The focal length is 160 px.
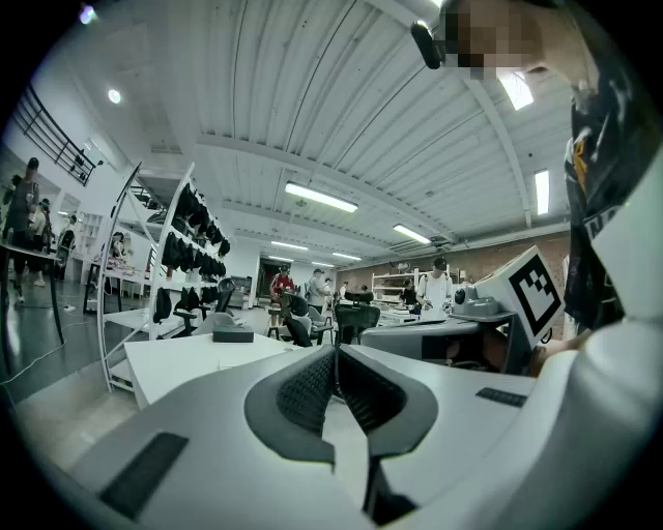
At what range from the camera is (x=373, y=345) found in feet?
0.421

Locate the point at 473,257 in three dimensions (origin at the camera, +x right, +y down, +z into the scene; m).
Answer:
(3.682, -0.265, 3.365)

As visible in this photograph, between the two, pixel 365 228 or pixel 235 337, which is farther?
pixel 365 228

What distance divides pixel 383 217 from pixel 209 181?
12.379 ft

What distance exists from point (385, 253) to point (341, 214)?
6.897ft

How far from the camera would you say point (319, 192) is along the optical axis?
7.387 ft

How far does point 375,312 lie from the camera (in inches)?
66.51

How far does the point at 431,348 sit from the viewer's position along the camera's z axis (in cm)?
10.5

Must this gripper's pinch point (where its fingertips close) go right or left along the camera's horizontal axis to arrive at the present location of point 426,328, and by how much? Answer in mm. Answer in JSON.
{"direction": "right", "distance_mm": 66}

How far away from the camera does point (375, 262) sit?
4995mm

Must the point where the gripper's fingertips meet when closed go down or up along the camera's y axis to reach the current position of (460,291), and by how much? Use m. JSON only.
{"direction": "up", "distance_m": 0.026}

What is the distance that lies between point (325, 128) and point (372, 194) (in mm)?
1278

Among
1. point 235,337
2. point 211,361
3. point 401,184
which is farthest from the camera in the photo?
point 401,184

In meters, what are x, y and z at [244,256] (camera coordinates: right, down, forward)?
(-3.063, -0.373, 4.881)

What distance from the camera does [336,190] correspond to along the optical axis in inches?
106.65

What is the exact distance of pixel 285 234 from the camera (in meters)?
4.776

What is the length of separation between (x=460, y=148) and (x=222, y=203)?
460.2 centimetres

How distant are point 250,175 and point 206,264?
176.0 cm

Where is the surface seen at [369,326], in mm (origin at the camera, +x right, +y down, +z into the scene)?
(393, 691, 1729)

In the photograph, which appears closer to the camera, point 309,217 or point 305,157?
point 305,157

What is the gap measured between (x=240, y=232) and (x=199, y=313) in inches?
143.01

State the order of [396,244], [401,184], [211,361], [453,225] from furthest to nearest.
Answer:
[396,244] > [453,225] > [401,184] > [211,361]

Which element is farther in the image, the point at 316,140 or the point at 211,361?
the point at 316,140

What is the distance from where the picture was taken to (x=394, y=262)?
184.83 inches

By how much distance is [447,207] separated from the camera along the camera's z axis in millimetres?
2639

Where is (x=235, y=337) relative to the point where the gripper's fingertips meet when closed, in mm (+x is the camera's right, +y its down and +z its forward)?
(-607, 374, 693)

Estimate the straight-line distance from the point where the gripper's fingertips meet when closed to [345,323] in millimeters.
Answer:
1839
